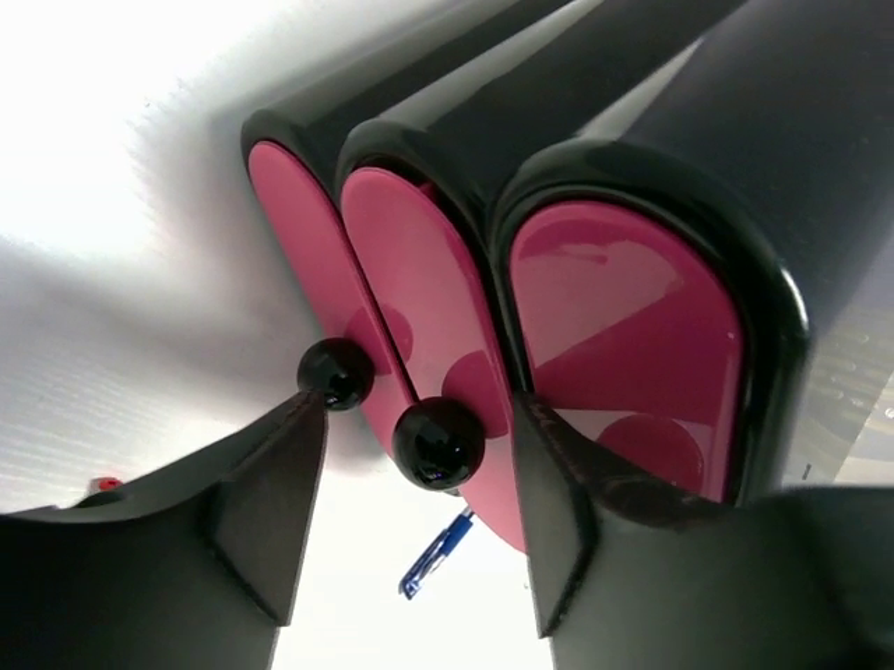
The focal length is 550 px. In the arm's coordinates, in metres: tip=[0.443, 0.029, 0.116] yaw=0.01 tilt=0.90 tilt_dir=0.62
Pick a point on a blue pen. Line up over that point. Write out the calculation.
Blue pen: pixel (444, 543)
Going straight down, the gripper lands at: (235, 307)
Gap right in the picture ≈ 0.117 m
Gap up in the picture ≈ -0.204 m
Picture right, in the arm's axes = (cos(yaw), sin(yaw)) = (cos(0.01), sin(0.01)) = (1.000, 0.010)
Picture up, in the arm's axes = (-sin(yaw), cos(yaw)) = (-0.010, 1.000)
Move = gap right × picture right + gap up × picture up = 0.117 × (1.000, 0.010) + (-0.204) × (-0.010, 1.000) = (0.119, -0.203) m
Goal = tip + move = (0.443, 0.029) + (0.119, -0.203) = (0.562, -0.174) m
Distance to move = √(0.119² + (-0.203)²) = 0.235 m
Lined up already (within 0.02 m)? 0.235 ≥ 0.02, so no
